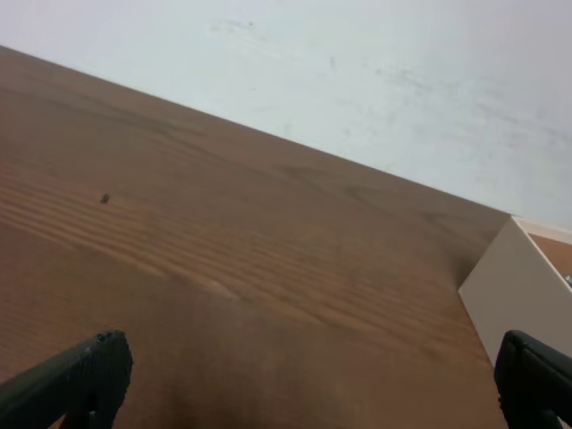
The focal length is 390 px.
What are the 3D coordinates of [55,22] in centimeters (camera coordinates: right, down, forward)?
(-33.8, -28.3, 58.2)

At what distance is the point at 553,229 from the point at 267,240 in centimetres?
27.9

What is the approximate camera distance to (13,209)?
1.106 ft

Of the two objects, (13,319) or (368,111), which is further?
(368,111)

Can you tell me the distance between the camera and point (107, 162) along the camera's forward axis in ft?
1.417

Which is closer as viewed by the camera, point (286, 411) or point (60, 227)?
point (286, 411)

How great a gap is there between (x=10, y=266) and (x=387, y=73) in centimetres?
48.5

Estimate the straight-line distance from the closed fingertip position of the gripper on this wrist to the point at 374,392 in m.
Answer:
0.217

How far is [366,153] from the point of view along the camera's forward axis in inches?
23.82

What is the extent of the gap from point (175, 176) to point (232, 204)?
0.075 m

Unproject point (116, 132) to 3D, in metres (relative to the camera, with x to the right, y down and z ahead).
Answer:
(-0.209, -0.101, 0.488)

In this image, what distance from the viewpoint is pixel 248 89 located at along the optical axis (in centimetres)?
58.5

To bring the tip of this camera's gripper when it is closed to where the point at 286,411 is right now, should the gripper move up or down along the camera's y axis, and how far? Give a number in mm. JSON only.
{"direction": "down", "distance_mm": 95}

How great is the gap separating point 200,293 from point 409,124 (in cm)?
40.9

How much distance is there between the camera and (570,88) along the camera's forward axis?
503mm

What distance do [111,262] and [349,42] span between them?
0.412 metres

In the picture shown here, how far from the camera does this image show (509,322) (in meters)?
0.318

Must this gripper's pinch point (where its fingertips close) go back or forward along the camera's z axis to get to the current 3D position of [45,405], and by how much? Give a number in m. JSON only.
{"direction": "back", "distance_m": 0.022}

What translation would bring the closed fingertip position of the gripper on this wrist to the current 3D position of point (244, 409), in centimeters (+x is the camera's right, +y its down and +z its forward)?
(-3.0, 9.0, 15.1)

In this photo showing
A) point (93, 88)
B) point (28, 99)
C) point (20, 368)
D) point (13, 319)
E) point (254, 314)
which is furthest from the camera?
point (93, 88)

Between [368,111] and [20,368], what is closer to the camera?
[20,368]

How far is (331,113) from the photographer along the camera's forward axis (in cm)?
58.1

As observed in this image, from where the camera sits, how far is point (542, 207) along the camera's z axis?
1.968 feet

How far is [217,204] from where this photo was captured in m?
0.421

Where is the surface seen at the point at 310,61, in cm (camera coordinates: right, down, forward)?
(3.5, -21.7, 54.7)

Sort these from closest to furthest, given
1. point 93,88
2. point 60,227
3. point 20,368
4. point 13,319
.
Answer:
point 20,368, point 13,319, point 60,227, point 93,88

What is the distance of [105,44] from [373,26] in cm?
39.3
